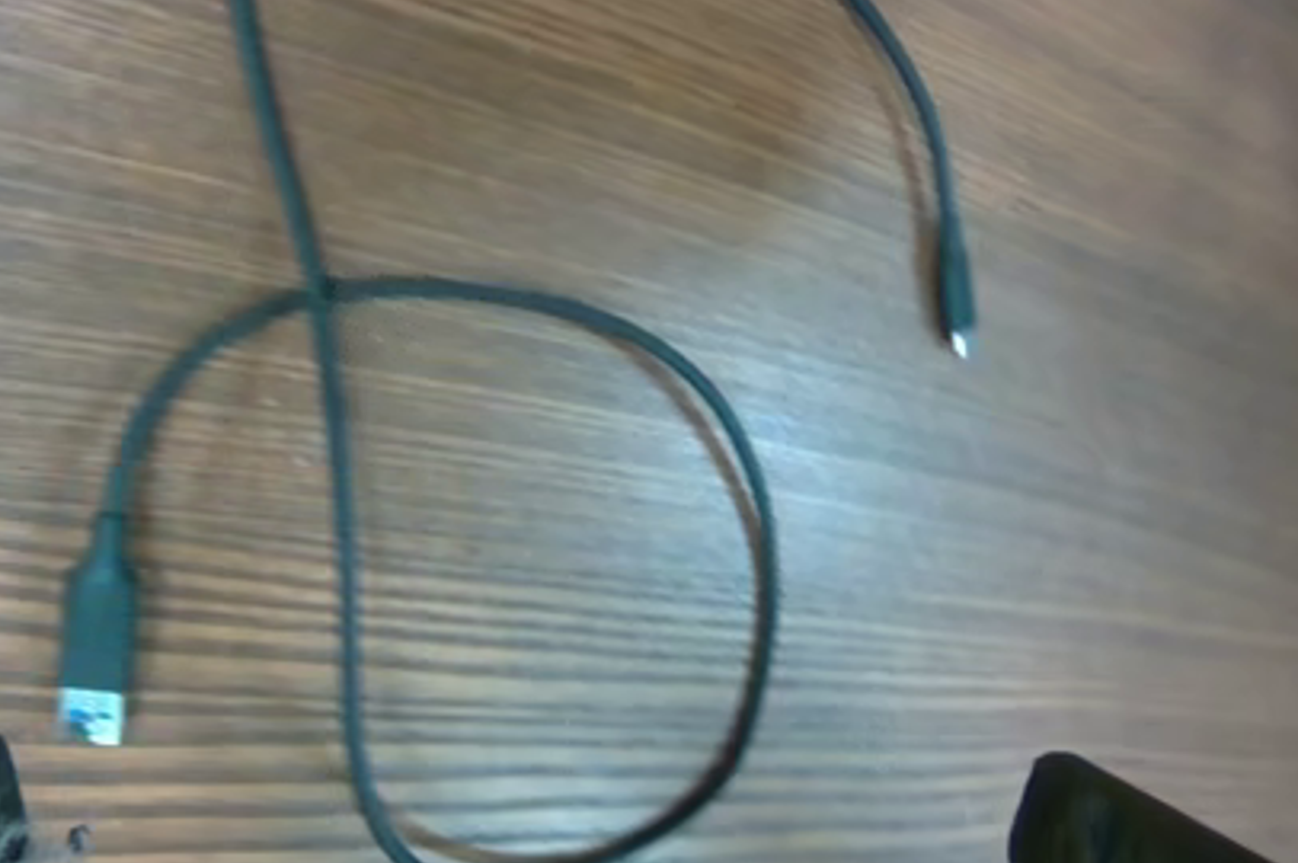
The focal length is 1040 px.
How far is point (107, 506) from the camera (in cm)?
21.2
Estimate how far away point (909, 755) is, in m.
0.32
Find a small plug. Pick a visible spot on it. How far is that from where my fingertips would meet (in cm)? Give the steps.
Where the fingertips would meet: at (522, 798), depth ≈ 9.5 cm
Small plug: at (100, 592), depth ≈ 21.0 cm
Forward = object depth − fingertip depth = 21.0 − 9.5 = 11.5 cm
Right of the fingertips ≈ -8.7 cm
Down from the fingertips ≈ -0.1 cm
Total distance = √(forward² + right² + down²) = √(11.5² + (-8.7)² + (-0.1)²) = 14.4 cm
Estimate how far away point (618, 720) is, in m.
0.27
